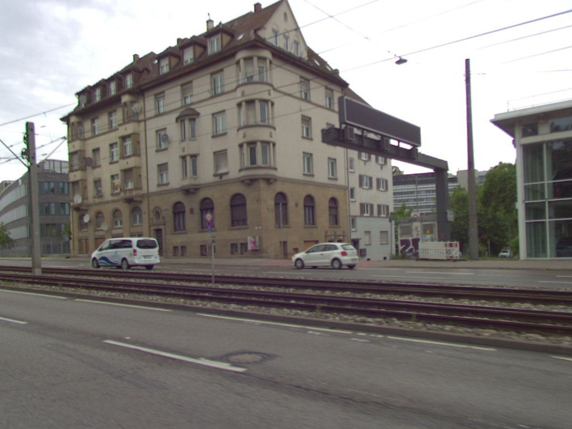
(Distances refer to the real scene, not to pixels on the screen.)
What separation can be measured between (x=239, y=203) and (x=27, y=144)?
1739 cm

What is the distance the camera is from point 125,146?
4629cm

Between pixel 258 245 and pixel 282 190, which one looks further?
pixel 282 190

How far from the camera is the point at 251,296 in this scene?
12.7m

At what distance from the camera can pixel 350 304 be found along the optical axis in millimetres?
10879

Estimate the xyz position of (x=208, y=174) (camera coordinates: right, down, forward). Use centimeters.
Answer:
(-654, -326, 3998)

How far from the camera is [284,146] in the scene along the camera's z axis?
39589 mm

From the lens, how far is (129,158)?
45410 millimetres

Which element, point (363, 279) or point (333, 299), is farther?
point (363, 279)

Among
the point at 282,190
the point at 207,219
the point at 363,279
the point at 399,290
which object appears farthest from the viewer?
the point at 282,190

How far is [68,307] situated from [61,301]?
4.65 ft

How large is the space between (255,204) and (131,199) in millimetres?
15000

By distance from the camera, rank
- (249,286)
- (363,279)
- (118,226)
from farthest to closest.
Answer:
(118,226) → (363,279) → (249,286)

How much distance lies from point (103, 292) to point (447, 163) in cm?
2125

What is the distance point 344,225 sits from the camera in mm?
46750

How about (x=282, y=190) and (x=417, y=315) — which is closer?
(x=417, y=315)

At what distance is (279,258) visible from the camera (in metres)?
37.8

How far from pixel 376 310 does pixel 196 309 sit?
409cm

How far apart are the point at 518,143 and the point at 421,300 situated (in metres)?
19.4

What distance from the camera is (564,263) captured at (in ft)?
77.9

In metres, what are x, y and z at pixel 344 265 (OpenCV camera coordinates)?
(3.06, 2.61, 25.03)

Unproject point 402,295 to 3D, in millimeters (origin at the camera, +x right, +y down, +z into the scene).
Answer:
(3061, 2090, 12708)

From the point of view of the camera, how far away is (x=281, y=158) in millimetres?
39255
